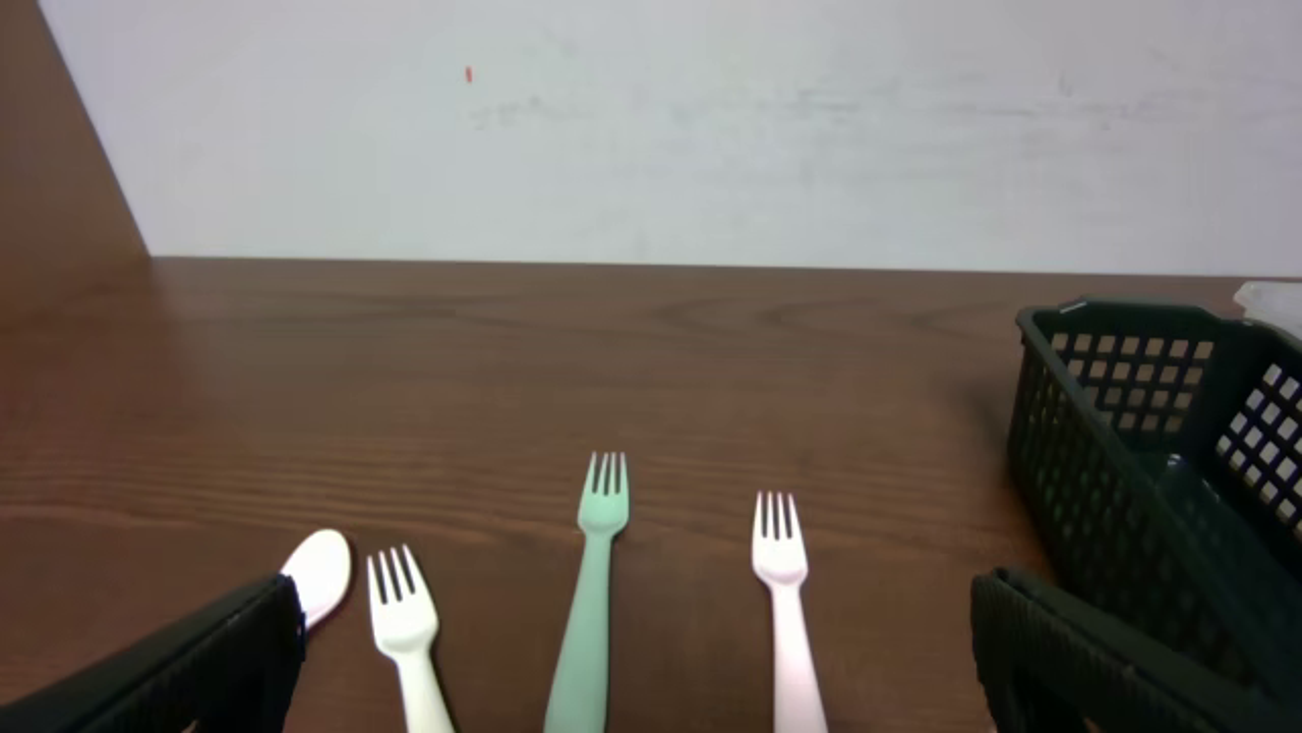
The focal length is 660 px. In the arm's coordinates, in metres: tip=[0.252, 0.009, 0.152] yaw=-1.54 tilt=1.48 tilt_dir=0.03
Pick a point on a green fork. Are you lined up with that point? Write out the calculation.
Green fork: at (590, 591)
Spot straight below the gripper: below the image
Gap right in the image ~ -0.028 m
Gap up in the image ~ 0.139 m
Image right, in the arm's axes = (cos(yaw), sin(yaw)) = (cos(-1.54), sin(-1.54)) = (0.031, -1.000)
Image up, in the arm's axes = (-sin(yaw), cos(yaw)) = (1.000, 0.031)
Move = gap right * image right + gap up * image up = -0.028 * (0.031, -1.000) + 0.139 * (1.000, 0.031) = (0.138, 0.032) m
Goal = tip + move = (0.252, 0.009) + (0.138, 0.032) = (0.390, 0.041) m
Distance to move = sqrt(0.138**2 + 0.032**2) = 0.142 m
Lined up (within 0.02 m)? 0.142 >= 0.02, so no
